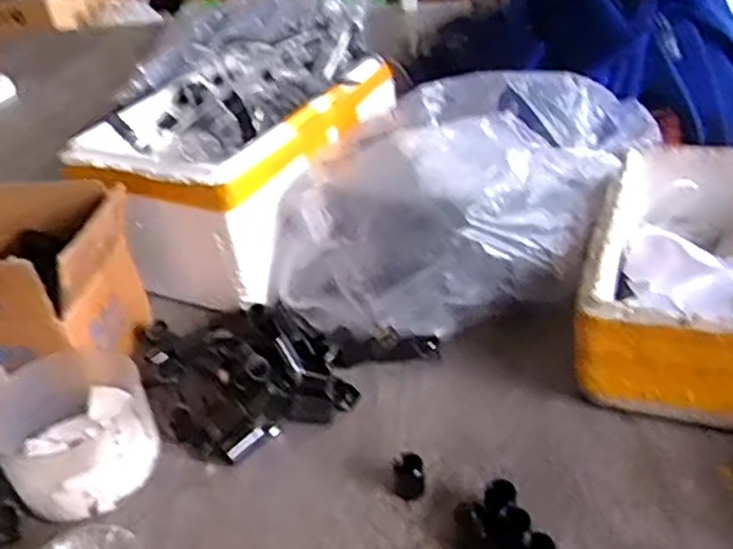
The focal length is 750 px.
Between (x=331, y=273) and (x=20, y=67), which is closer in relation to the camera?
(x=331, y=273)

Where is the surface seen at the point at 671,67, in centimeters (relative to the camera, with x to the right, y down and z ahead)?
(34.1, -23.2, 81.3)

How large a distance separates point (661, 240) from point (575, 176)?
0.108m

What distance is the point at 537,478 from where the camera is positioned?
563 millimetres

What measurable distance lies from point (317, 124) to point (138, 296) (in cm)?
25.2

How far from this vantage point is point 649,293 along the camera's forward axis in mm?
625

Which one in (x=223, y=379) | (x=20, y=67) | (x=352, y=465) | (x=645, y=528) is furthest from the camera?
(x=20, y=67)

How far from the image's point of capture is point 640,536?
515 mm

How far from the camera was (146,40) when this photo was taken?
1645 mm

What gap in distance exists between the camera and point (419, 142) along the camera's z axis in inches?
25.70

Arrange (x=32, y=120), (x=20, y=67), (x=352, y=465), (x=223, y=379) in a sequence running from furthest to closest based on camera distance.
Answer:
(x=20, y=67), (x=32, y=120), (x=223, y=379), (x=352, y=465)

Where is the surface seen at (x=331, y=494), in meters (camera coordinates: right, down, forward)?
(-0.026, 0.167, 0.580)

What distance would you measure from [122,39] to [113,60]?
5.3 centimetres

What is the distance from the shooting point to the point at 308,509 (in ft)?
1.875

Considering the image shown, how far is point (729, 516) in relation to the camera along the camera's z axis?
509 millimetres

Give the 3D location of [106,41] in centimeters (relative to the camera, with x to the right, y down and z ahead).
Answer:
(-58.0, -52.2, 167.5)

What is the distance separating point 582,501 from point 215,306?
0.406m

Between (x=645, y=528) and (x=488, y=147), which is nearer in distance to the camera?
(x=645, y=528)

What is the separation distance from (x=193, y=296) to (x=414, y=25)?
971mm

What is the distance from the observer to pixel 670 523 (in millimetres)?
517

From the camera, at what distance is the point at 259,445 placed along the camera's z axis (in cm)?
61.5

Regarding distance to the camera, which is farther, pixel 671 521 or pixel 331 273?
pixel 331 273

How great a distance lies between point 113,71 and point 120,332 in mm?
1175
